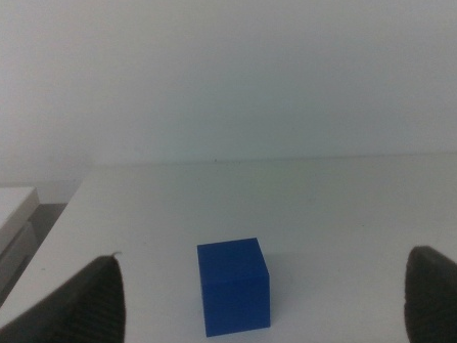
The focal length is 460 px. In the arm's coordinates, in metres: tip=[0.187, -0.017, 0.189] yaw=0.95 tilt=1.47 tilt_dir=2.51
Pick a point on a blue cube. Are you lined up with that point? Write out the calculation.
Blue cube: pixel (234, 277)
Going straight down, the gripper lands: below the image
Offset right in the image ≈ -0.012 m
Offset up in the image ≈ 0.166 m
Image right, in the arm's axes = (cos(yaw), sin(yaw)) = (cos(0.95), sin(0.95)) = (0.582, 0.813)
Image up, in the arm's axes = (-sin(yaw), cos(yaw)) = (-0.813, 0.582)
Move = offset right × image right + offset up × image up = -0.012 × (0.582, 0.813) + 0.166 × (-0.813, 0.582) = (-0.142, 0.087) m
New position = tip + move = (0.187, -0.017) + (-0.142, 0.087) = (0.045, 0.070) m
Length of the move = √((-0.142)² + 0.087²) = 0.167 m
Lined up (within 0.02 m)? 0.167 ≥ 0.02, so no
